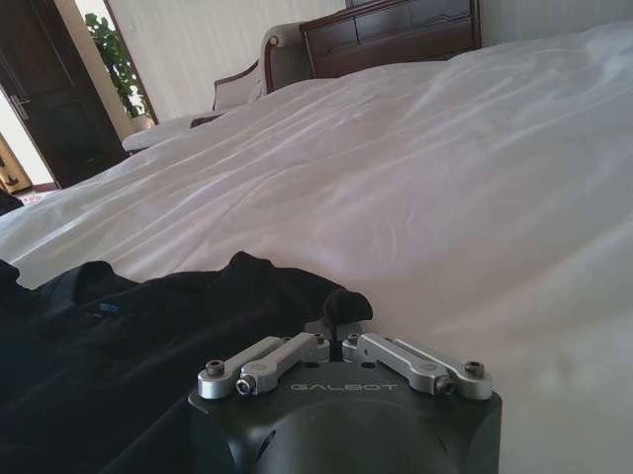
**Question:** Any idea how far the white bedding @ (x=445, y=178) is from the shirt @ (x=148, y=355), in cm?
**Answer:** 27.7

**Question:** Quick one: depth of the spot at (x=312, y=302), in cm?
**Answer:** 23.8

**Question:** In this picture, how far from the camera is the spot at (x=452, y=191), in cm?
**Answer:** 32.5

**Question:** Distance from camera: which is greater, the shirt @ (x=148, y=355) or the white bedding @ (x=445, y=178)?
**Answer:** white bedding

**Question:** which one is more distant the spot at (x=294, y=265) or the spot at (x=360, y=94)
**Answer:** spot at (x=360, y=94)

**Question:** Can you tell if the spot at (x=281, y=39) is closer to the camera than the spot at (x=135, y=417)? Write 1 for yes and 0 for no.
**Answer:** 0

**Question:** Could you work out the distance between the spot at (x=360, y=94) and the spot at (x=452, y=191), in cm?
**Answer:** 56.9

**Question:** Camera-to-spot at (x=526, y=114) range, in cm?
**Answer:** 45.6

